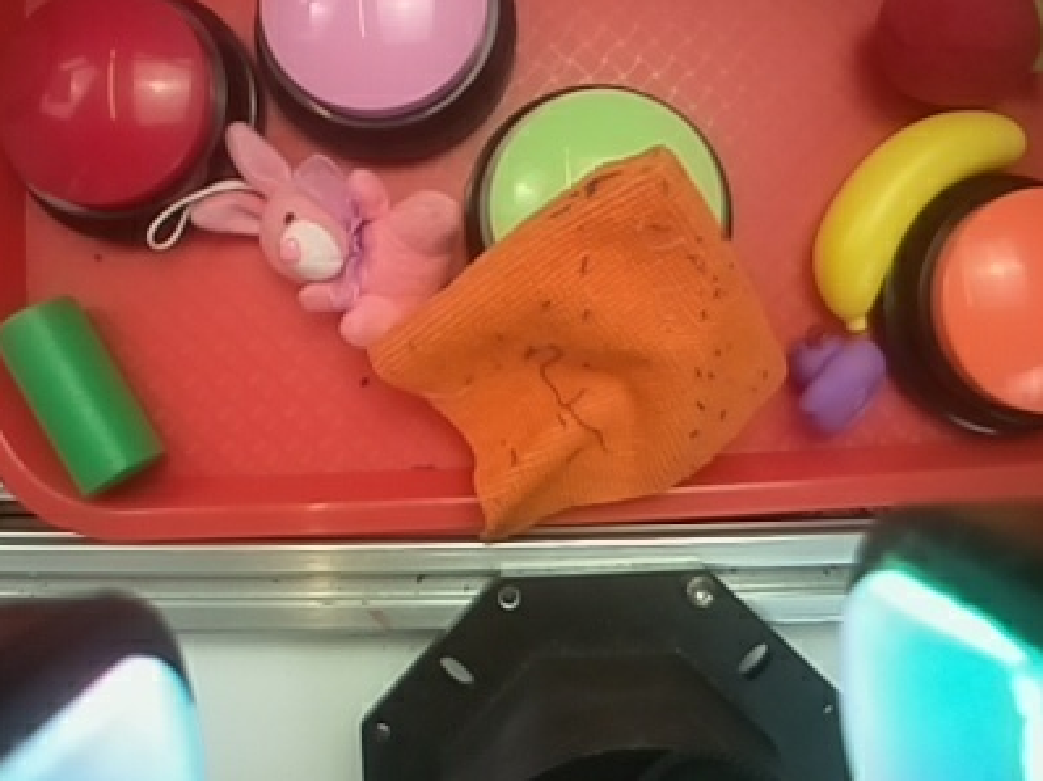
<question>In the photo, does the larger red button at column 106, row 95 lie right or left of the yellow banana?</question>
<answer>Left.</answer>
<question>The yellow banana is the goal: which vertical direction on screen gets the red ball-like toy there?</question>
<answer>Down.</answer>
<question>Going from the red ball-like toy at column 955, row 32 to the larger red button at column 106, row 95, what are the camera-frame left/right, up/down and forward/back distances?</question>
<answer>Left by 25.9 centimetres, down by 1.9 centimetres, forward by 0.1 centimetres.</answer>
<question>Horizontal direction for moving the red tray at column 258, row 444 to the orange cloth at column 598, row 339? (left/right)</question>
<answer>Right.</answer>
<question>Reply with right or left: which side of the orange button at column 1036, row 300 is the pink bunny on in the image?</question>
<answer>Left.</answer>
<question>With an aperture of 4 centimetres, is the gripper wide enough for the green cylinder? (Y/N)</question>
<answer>Y.</answer>
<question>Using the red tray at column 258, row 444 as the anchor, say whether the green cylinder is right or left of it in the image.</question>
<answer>Left.</answer>
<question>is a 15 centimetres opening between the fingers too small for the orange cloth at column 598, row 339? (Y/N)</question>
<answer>N.</answer>
